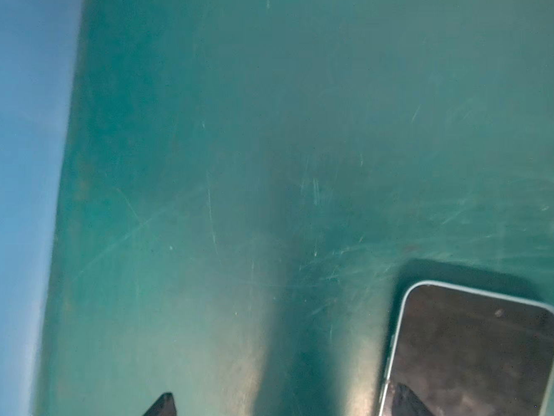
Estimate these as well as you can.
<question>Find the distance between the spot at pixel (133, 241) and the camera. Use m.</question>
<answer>About 0.183 metres</answer>
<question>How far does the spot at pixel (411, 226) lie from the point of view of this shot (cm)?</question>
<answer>About 14.7 centimetres</answer>
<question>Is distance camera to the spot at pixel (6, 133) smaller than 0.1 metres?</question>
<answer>No</answer>
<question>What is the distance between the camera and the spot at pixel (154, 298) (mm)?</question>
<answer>About 179 millimetres</answer>
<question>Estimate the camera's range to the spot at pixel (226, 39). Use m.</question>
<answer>About 0.174 metres</answer>
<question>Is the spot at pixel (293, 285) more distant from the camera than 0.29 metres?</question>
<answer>No</answer>
